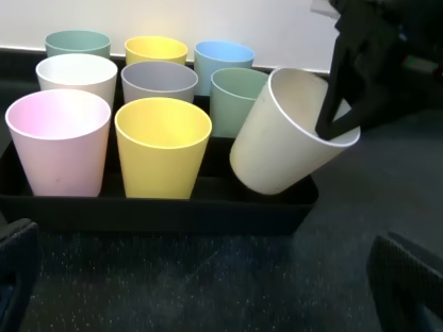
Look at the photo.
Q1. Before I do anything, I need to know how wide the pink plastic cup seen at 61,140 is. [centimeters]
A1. 6.5 cm.

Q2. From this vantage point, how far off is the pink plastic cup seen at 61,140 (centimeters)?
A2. 22.9 cm.

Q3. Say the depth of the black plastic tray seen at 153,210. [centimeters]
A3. 26.2 cm.

